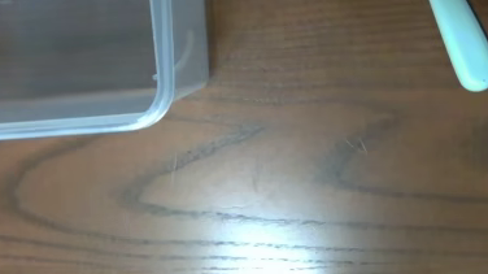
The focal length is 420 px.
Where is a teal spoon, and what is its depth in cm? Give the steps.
Position in the image: (473, 60)
Opposite edges: (436, 20), (468, 7)
Apparent span = sqrt((468 - 436)**2 + (20 - 7)**2) = 35 px
Actual span ~ 1.8 cm
Depth = focal length * actual span / apparent span = 420 * 1.8 / 35 = 21.6 cm
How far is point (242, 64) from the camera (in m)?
0.258
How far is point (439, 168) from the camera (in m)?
0.259
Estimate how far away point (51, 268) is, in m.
0.313
